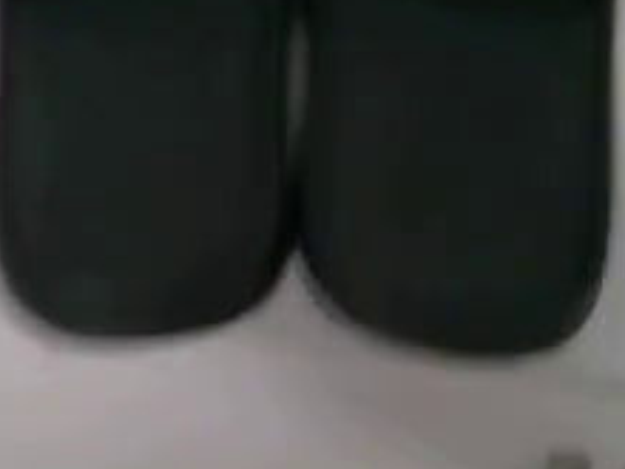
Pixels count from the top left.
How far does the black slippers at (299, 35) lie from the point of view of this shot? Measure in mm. 231 millimeters
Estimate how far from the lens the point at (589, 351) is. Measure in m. 0.226 meters
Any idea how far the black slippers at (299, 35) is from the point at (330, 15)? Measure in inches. 0.3 inches
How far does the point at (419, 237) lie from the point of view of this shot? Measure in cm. 21.4 centimeters
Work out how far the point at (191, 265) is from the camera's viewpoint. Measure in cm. 20.8 centimeters
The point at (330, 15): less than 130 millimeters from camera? no
